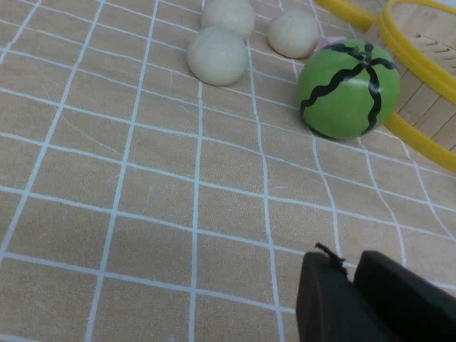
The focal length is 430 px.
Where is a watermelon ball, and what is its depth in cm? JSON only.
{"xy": [349, 82], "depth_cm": 30.4}
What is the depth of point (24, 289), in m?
0.20
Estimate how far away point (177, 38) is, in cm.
39.0
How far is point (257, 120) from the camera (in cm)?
34.0
